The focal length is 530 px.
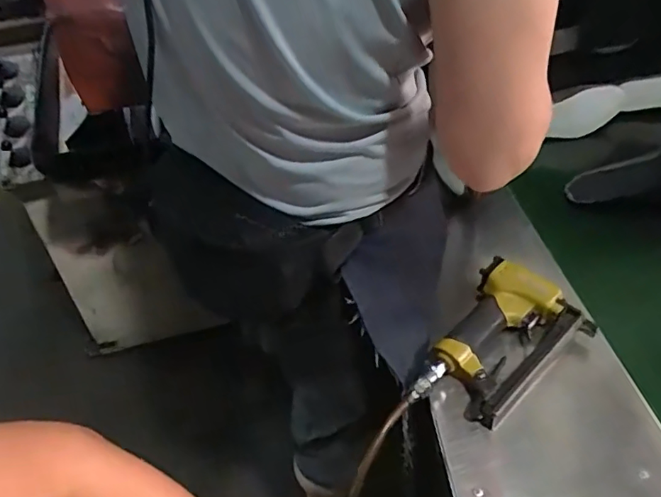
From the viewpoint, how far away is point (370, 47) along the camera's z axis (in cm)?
39.1

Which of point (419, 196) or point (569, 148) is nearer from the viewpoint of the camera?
point (419, 196)

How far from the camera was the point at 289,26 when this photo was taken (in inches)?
17.81

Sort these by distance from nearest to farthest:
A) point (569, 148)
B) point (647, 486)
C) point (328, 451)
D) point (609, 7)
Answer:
1. point (647, 486)
2. point (328, 451)
3. point (569, 148)
4. point (609, 7)

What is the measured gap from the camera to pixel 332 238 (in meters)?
0.506

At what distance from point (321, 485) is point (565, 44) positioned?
1.189 metres

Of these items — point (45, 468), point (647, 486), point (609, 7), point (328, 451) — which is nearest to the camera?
point (45, 468)

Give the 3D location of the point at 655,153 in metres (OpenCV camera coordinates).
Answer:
(0.561, -0.163, 0.906)

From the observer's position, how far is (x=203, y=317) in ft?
4.600

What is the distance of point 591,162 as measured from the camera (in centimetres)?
100.1

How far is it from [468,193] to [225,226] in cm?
42.8

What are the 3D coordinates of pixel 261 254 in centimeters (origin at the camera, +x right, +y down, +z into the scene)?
(-6.6, 0.6, 50.7)

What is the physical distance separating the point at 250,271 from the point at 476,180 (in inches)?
9.18

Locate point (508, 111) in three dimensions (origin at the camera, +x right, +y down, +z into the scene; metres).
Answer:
(0.131, -0.101, 0.386)

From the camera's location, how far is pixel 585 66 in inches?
55.55

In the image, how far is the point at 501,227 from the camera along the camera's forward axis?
2.640 ft

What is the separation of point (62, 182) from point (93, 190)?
0.181ft

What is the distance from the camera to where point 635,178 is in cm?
89.4

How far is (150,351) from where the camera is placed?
4.803 feet

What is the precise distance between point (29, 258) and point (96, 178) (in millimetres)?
1035

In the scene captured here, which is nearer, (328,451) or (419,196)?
(419,196)

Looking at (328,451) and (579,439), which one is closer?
(579,439)

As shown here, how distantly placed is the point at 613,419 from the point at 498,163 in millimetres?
315
